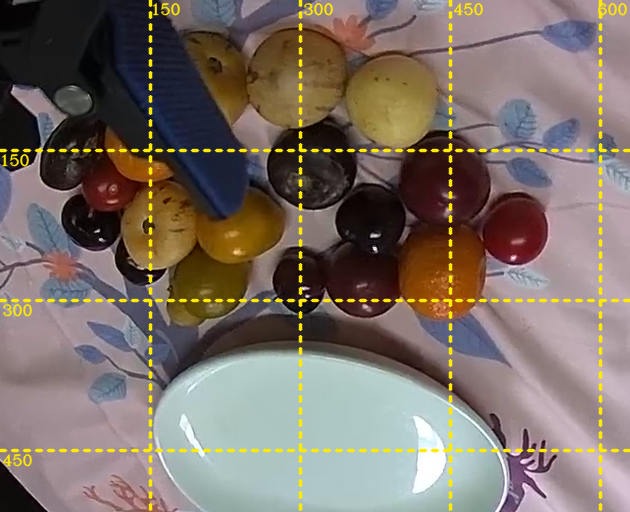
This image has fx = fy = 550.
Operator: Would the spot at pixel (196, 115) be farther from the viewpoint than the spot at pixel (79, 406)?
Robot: no
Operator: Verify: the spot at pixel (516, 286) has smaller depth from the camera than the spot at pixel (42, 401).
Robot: yes
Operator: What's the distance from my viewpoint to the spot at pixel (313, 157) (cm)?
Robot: 24
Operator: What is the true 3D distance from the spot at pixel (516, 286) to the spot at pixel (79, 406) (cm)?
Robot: 34
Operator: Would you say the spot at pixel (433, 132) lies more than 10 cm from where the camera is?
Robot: yes
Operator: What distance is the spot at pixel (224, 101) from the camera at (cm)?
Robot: 22
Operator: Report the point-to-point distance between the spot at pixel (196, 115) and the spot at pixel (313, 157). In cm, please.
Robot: 14
